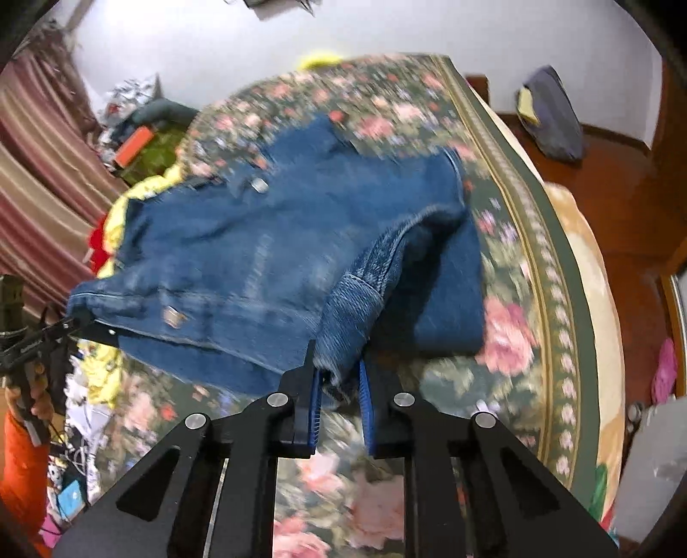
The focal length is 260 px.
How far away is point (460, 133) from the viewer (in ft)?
1.09

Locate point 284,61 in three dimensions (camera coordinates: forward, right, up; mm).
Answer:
(1002, -264, 1161)

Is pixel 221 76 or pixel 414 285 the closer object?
pixel 414 285

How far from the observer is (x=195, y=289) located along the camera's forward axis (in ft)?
0.69

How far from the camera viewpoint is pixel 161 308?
21.0 cm

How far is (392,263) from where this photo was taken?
12.7cm

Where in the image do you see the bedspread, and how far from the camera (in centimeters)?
(507, 339), 15.2 centimeters

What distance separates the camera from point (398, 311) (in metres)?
0.16

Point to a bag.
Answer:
(554,116)

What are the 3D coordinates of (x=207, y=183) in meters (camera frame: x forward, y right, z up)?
(0.424, -0.237, 0.185)

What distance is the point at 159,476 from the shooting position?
4.3 centimetres

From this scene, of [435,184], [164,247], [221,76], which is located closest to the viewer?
[435,184]

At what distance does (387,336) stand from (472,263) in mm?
82

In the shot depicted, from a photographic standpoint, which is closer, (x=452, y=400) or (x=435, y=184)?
(x=452, y=400)

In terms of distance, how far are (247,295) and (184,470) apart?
0.526 ft

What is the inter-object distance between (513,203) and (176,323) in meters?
0.34

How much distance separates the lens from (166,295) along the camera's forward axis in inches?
8.38

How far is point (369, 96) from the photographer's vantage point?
16.05 inches

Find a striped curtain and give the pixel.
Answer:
[39,172]

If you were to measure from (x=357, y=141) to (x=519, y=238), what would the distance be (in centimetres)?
30.2
